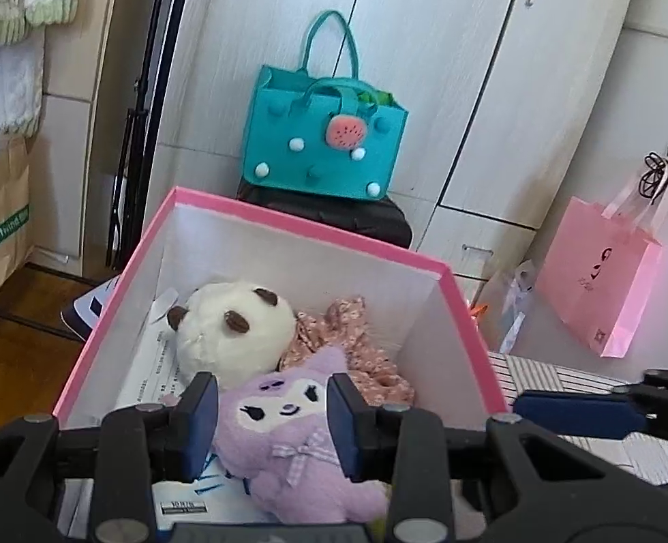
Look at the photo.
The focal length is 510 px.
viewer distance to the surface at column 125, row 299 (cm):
24.4
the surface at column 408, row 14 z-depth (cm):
98.7
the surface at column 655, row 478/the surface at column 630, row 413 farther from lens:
surface at column 655, row 478
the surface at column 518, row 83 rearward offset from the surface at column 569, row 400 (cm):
92.9
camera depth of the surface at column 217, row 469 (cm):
24.4
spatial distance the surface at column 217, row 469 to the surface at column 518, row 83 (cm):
115.0
